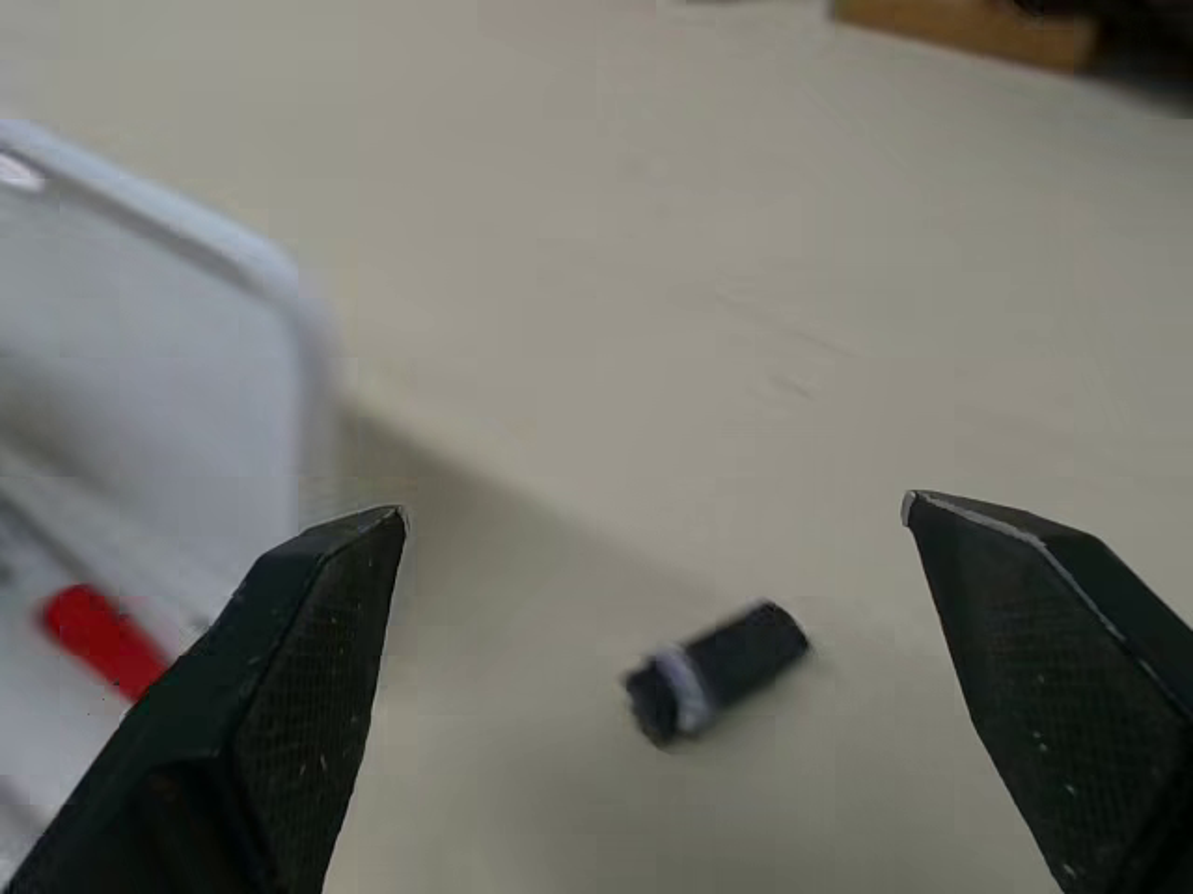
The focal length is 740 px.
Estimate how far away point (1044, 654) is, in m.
0.07
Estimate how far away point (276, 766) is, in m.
0.06
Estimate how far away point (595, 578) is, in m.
0.18
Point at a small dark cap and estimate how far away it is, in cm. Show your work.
Location: (716, 665)
Endpoints: (637, 722), (788, 613)
Size in the image = √((788 - 637)² + (722 - 613)²) = 186 px
Physical size ≈ 4.1 cm
Depth = focal length × physical size / size in the image = 740 × 4.1 / 186 = 16.3 cm
